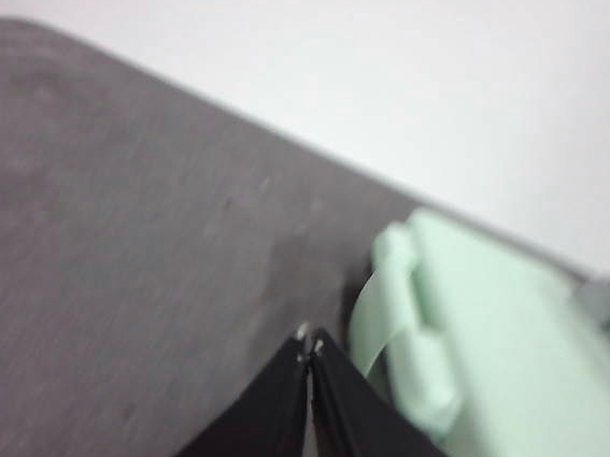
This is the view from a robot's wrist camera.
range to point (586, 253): 793 mm
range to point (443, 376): 243 mm
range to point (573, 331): 337 mm
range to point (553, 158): 721 mm
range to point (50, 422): 226 mm
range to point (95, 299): 298 mm
